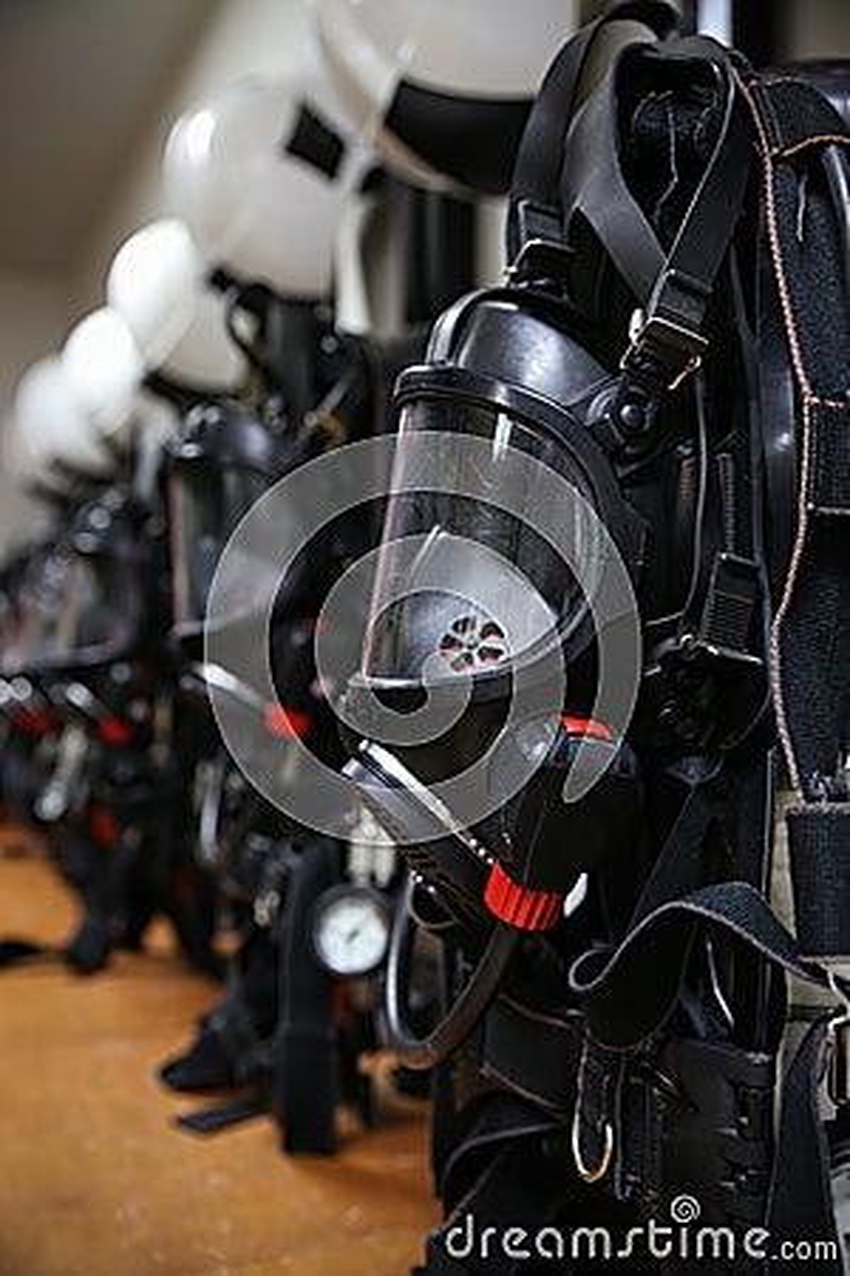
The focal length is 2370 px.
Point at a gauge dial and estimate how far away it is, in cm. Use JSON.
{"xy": [352, 931], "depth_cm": 172.7}
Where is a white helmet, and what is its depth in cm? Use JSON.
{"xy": [267, 180], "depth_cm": 185.1}
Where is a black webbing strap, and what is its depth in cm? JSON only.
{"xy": [627, 225], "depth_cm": 115.5}
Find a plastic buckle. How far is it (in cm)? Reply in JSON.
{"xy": [661, 350], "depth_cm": 112.5}
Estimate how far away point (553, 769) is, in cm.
111.8
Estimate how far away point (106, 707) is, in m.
2.530
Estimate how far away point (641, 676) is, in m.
1.169
